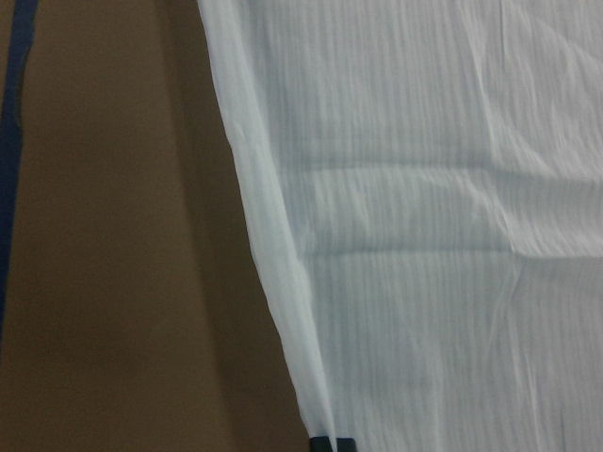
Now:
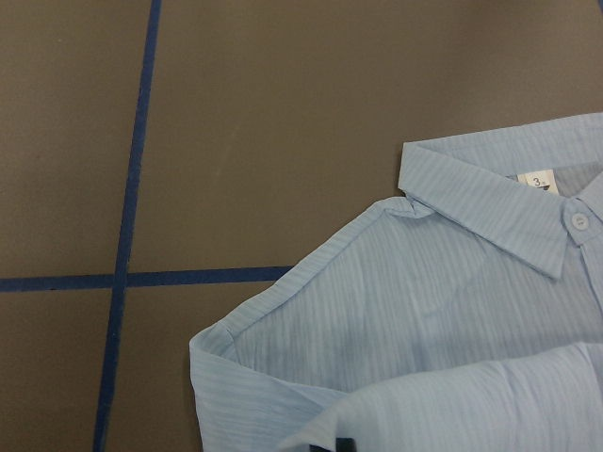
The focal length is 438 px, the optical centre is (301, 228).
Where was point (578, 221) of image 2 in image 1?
out of view
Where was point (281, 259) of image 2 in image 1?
out of view
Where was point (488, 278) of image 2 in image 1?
out of view
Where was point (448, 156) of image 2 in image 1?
out of view
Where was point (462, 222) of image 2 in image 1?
out of view
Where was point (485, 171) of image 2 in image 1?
out of view
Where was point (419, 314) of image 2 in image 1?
out of view
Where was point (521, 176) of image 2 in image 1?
out of view
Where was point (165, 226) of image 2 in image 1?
out of view
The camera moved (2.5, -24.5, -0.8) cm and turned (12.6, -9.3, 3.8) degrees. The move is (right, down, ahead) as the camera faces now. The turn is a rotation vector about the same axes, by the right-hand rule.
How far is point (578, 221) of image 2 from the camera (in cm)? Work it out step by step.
Same point in image 1: out of view, so can't triangulate
Estimated depth ≈ 29.9 cm
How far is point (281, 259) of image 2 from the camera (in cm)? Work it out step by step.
Same point in image 1: out of view, so can't triangulate
Estimated depth ≈ 30.4 cm
